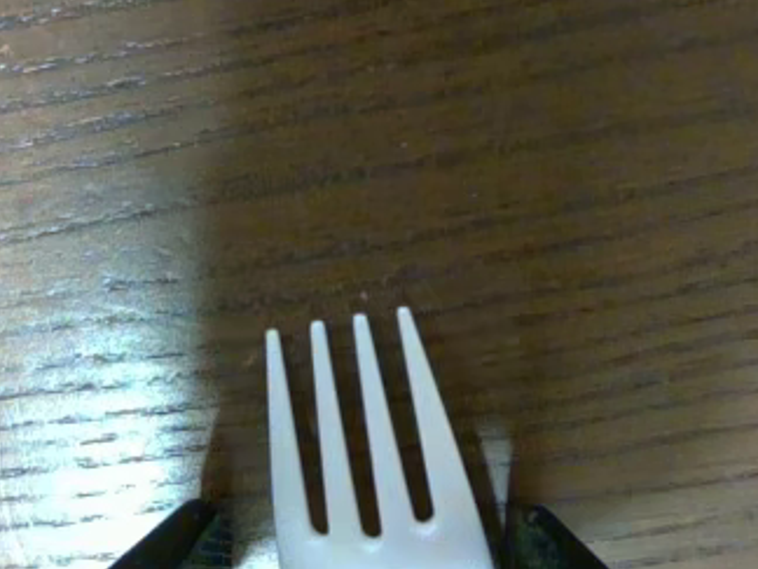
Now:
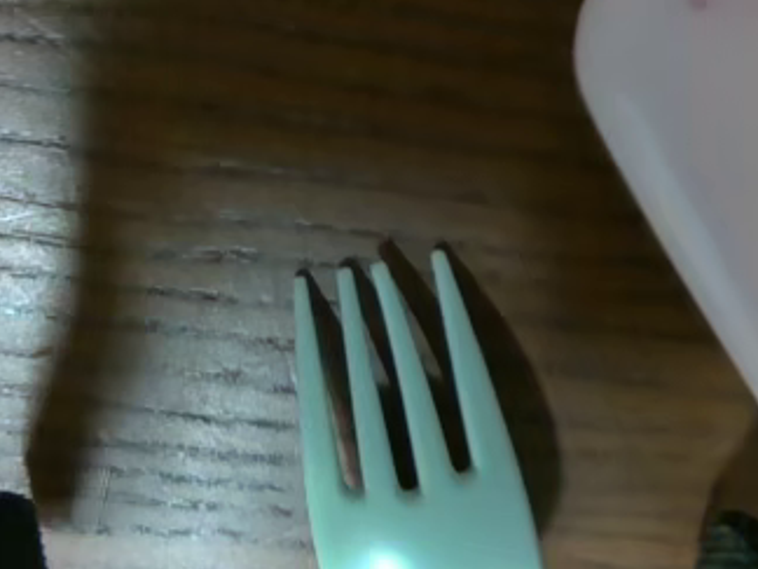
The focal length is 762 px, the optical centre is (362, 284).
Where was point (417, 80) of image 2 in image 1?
out of view
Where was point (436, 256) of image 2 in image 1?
out of view
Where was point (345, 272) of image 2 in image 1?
out of view
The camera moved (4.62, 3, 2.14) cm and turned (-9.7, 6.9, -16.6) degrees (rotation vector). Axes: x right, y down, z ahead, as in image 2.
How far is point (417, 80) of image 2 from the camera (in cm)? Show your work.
Match in image 1: out of view, so can't triangulate
Depth ≈ 7.4 cm
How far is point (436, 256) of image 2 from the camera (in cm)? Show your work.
Match in image 1: out of view, so can't triangulate
Depth ≈ 8.2 cm
